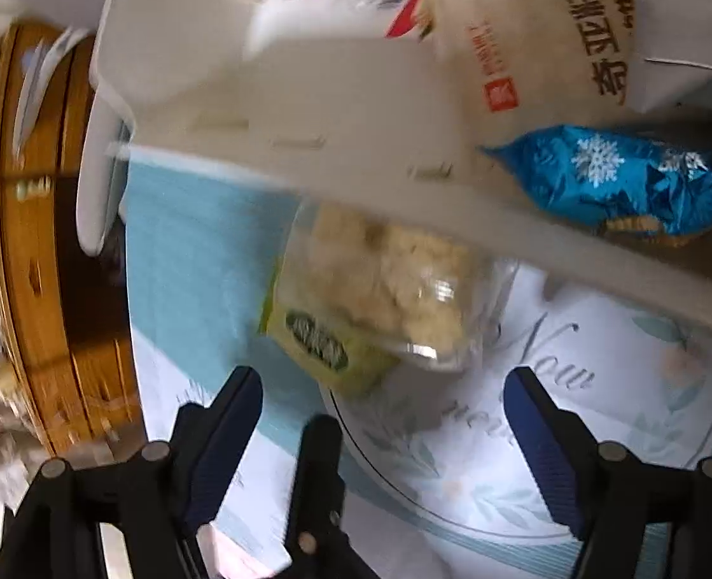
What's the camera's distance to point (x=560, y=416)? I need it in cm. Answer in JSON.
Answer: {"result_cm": 8.2}
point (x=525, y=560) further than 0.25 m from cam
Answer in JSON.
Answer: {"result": false}
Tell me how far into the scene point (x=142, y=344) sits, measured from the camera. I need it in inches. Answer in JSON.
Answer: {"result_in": 12.2}
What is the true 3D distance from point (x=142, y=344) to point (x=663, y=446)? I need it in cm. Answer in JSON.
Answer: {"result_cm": 37.3}
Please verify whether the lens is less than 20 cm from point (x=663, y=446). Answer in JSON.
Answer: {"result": true}
